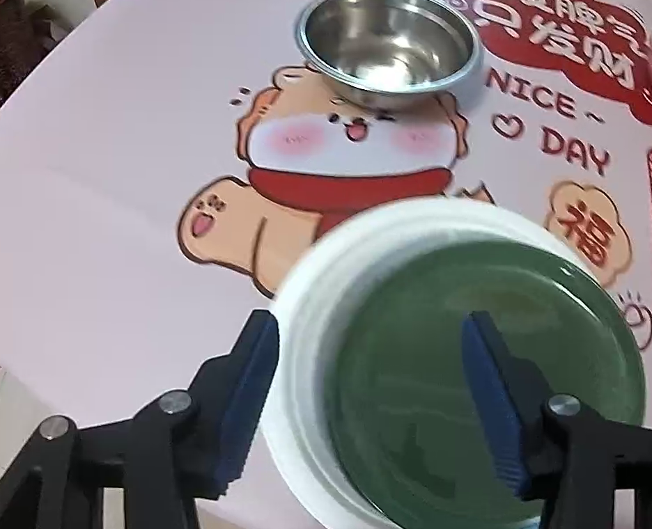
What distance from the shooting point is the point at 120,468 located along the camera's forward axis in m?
0.071

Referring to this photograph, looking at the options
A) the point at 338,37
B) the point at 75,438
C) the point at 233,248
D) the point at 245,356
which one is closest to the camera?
the point at 75,438

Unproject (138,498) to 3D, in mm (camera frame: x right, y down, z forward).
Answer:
(-31, 39, 59)

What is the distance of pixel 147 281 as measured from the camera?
26.9cm

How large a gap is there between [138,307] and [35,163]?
0.183 metres

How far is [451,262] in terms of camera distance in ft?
0.783

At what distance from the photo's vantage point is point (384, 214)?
0.875 feet

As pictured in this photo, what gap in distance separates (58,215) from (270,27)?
0.876ft

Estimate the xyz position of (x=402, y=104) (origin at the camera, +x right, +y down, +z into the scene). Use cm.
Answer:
(5.8, -12.2, 30.8)

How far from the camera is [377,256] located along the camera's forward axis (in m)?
0.248

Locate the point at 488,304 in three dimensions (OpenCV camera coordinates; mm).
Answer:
(91, 24, 230)

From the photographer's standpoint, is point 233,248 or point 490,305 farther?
point 233,248

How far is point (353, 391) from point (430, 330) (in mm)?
54

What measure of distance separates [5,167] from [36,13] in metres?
1.288

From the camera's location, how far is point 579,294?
220 millimetres

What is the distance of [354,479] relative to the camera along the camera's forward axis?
19.0cm

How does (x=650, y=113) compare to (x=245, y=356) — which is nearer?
(x=245, y=356)

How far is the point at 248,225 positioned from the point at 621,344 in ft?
0.819

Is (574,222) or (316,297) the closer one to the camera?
(316,297)

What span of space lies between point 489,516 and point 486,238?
0.544 ft

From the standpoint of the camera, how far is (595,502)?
51 millimetres

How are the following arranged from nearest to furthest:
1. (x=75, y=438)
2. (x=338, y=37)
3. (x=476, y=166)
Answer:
(x=75, y=438) < (x=476, y=166) < (x=338, y=37)

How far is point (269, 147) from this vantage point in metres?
0.312
